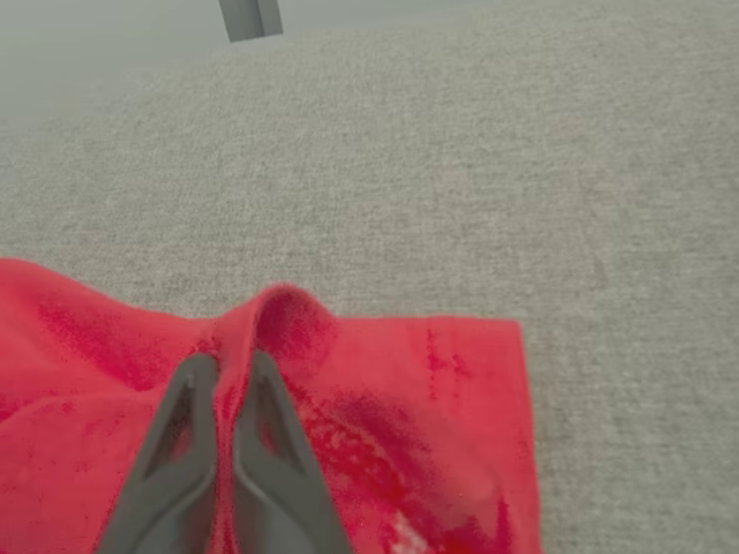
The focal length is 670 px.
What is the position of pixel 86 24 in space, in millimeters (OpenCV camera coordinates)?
(-293, -267, 655)

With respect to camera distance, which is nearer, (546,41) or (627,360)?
(627,360)

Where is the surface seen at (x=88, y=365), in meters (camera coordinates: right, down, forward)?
(-0.059, 0.019, 0.131)

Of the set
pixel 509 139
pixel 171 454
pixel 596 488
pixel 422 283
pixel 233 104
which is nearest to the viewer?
pixel 171 454

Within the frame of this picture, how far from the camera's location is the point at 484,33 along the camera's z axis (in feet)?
0.949

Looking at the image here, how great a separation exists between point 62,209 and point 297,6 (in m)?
0.477

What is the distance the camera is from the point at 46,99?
31.1cm

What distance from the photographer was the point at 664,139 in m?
0.207

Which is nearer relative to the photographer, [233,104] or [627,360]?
[627,360]

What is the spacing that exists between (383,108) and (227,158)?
5.8 cm

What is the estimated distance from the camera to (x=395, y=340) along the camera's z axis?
13.2 cm

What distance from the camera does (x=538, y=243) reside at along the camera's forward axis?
0.177 meters

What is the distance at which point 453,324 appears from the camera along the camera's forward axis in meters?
0.139

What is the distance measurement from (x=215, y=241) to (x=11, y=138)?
0.508 feet

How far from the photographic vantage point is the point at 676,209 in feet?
0.599

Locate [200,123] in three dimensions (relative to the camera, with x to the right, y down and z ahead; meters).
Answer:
(-0.067, -0.062, 0.257)

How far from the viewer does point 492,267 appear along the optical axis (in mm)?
172

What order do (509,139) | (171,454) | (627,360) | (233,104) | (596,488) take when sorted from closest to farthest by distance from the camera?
(171,454), (596,488), (627,360), (509,139), (233,104)

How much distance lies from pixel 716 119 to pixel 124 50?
61.0cm

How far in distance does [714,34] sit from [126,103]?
0.225 meters

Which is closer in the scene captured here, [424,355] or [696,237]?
[424,355]

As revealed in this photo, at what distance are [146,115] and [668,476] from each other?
230 mm

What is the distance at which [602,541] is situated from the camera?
0.393 feet
